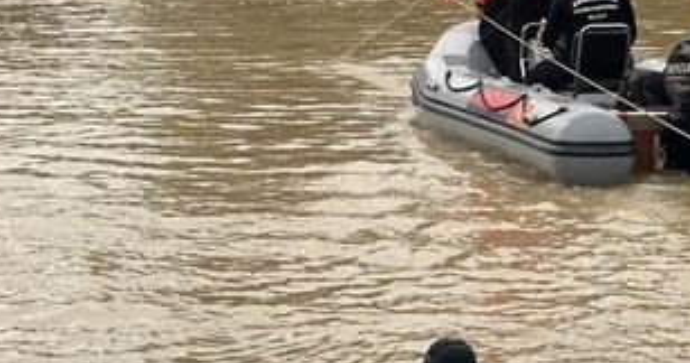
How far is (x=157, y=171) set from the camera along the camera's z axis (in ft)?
36.7

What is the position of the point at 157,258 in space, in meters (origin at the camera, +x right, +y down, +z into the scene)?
(-0.80, 0.33, 9.38)

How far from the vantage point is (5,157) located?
38.2ft

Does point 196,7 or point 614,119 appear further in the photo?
point 196,7

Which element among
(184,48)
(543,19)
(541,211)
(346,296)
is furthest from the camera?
(184,48)

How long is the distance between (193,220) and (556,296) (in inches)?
84.3

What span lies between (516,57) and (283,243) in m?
3.33

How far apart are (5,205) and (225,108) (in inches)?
110

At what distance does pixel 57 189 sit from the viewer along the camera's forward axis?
35.4 ft

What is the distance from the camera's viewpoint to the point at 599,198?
1037 centimetres

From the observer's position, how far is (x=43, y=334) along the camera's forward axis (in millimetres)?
8317

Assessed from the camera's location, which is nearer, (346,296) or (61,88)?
(346,296)

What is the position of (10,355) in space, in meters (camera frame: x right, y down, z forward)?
(-1.22, 0.63, 8.06)

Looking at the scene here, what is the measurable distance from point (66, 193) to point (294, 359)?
3156 millimetres

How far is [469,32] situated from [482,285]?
435cm

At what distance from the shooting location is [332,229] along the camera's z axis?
9832 mm

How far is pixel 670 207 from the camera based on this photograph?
33.4 feet

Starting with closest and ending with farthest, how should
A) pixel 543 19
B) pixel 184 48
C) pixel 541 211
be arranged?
pixel 541 211 < pixel 543 19 < pixel 184 48

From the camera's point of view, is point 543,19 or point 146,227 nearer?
point 146,227

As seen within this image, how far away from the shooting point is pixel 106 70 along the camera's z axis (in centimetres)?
1463

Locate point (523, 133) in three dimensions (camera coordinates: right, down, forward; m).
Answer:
(0.89, -0.24, 10.93)

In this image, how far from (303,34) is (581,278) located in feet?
24.8

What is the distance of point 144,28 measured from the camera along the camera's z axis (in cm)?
1680
